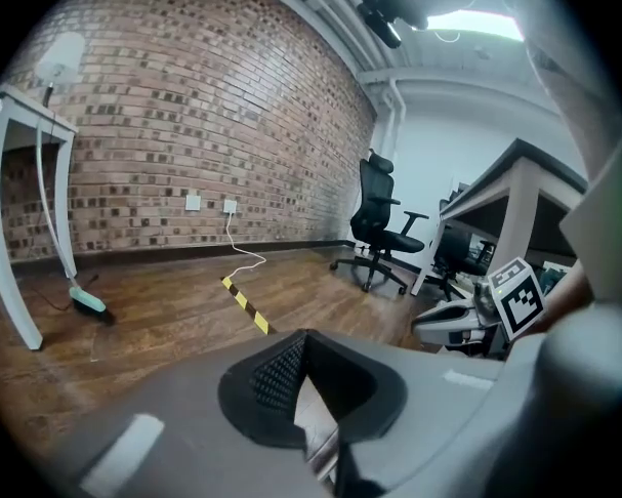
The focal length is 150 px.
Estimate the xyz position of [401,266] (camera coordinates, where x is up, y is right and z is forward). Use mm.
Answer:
(-255, 1318, 2075)

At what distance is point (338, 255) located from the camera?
187.9cm

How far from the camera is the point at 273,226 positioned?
136.2 centimetres

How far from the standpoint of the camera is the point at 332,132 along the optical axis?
148.4 cm

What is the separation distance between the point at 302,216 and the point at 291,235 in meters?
0.235

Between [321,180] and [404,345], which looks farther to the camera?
[321,180]

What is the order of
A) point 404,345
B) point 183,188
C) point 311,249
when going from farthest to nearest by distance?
1. point 311,249
2. point 183,188
3. point 404,345

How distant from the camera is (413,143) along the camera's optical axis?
1754 mm

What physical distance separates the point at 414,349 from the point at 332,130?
2.016 metres

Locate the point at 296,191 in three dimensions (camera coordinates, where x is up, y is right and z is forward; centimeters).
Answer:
(55.7, -13.5, 142.8)

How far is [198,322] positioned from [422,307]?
1.424 meters

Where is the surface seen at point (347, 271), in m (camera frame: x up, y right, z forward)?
(-0.208, 0.349, 1.429)

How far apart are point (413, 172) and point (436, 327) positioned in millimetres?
2390

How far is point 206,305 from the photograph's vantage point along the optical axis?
56.5 centimetres

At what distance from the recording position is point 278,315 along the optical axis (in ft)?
2.129

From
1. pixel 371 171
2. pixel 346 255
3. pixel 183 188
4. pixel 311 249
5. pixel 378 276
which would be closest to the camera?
pixel 183 188

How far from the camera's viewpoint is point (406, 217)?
1.954 metres

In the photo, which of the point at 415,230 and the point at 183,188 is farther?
the point at 415,230

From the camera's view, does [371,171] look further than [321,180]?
No

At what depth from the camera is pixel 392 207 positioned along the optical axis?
205.1cm

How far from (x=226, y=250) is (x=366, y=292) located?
3.571 feet

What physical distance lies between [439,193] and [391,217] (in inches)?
28.90

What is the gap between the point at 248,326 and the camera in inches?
21.21
